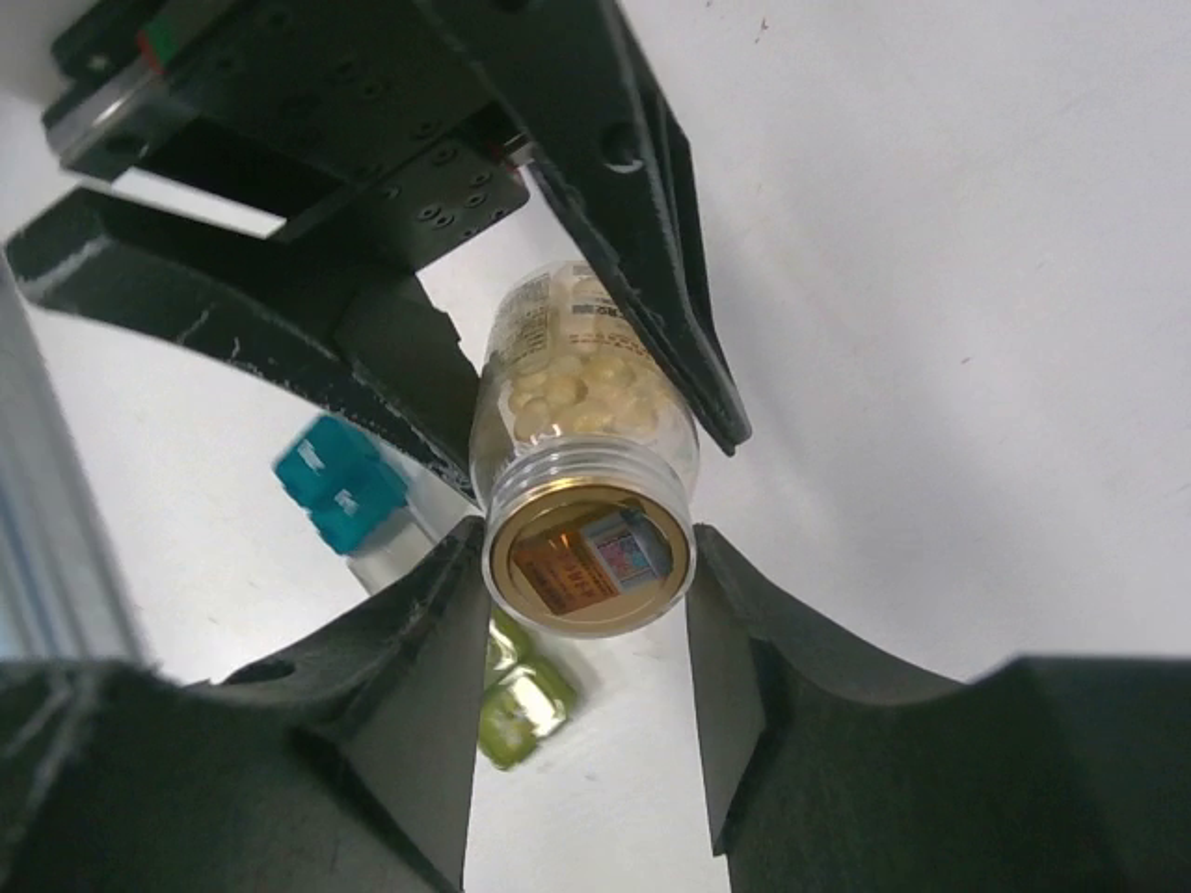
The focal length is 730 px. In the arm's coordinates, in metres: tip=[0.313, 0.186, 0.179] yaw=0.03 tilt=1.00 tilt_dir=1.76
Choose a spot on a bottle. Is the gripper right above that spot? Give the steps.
Bottle: pixel (585, 441)
Going straight down, the gripper lands at: (591, 537)
Error right in the image ≈ 0.004 m
Error up in the image ≈ 0.018 m
Image right, in the arm's axes = (cos(yaw), sin(yaw)) = (cos(0.03), sin(0.03)) = (1.000, 0.030)
Image up, in the arm's axes = (-sin(yaw), cos(yaw)) = (-0.030, 1.000)
Move = error right * image right + error up * image up = 0.004 * (1.000, 0.030) + 0.018 * (-0.030, 1.000) = (0.003, 0.018) m
New position = tip + move = (0.313, 0.186) + (0.003, 0.018) = (0.316, 0.204) m
Length of the move = sqrt(0.003^2 + 0.018^2) = 0.018 m
Lined up (within 0.02 m)? 0.018 < 0.02, so yes
